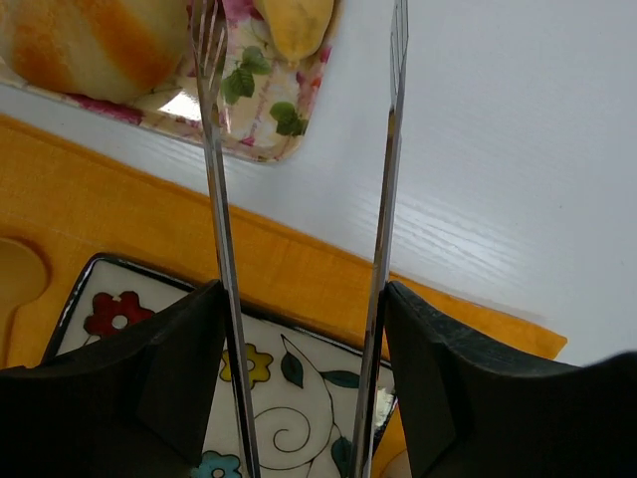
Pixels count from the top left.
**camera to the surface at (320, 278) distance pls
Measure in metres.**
0.252 m

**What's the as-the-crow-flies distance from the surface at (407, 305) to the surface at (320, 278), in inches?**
5.5 in

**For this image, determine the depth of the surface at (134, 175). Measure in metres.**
0.229 m

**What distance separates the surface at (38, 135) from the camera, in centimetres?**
21.8 cm

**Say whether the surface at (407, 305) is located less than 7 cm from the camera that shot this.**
No

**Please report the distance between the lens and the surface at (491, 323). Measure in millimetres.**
277 mm

